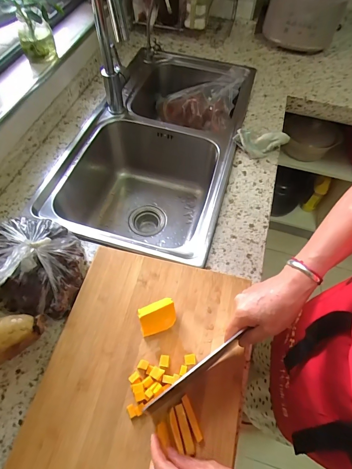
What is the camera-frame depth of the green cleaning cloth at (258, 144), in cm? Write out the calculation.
Edges: (232, 138), (287, 142)
Actual size parallel to the image plane ≈ 13.8 cm
Size in the image = √((287 − 232)² + (142 − 138)²) = 55 px
Focal length ≈ 280 px
Depth = focal length × actual size ÷ size in the image = 280 × 13.8 ÷ 55 = 70.3 cm
